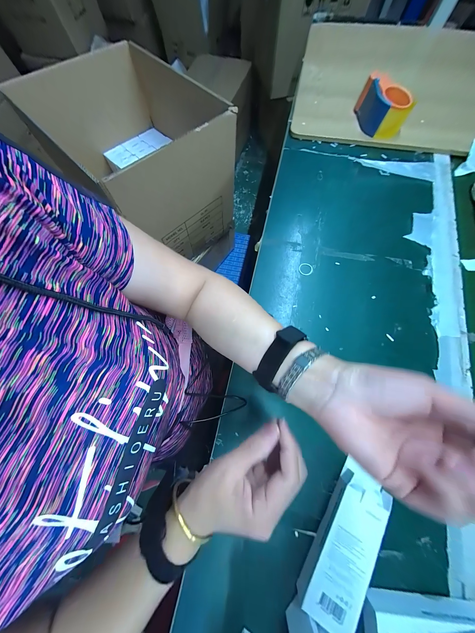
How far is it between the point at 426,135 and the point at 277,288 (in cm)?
67.4

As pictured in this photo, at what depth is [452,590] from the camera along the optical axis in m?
0.29

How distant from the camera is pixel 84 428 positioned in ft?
0.49

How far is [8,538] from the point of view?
0.12 metres

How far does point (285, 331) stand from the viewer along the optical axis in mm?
218

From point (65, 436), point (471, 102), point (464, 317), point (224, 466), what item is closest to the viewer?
point (65, 436)

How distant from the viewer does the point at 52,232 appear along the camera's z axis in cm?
13.2

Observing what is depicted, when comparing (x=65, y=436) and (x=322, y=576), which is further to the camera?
(x=322, y=576)

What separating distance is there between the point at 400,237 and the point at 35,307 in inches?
25.65

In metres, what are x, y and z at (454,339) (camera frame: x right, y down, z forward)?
(0.435, 0.047, 0.400)

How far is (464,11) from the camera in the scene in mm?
1181

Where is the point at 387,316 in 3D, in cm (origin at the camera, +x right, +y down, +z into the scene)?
(31.4, 0.0, 42.0)

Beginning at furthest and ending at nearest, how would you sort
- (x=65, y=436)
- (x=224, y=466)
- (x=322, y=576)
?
(x=322, y=576) → (x=224, y=466) → (x=65, y=436)

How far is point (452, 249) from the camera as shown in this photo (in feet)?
1.52

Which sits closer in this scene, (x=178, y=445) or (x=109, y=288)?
(x=109, y=288)

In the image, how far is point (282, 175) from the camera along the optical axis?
540 millimetres

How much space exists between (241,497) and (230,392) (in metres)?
0.19

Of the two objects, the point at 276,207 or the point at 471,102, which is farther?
the point at 471,102

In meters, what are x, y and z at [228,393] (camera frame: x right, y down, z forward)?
(-0.017, 0.148, 0.381)

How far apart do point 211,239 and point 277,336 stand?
59.9cm

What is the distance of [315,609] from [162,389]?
0.37 meters

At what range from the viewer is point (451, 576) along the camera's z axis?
29.8 cm
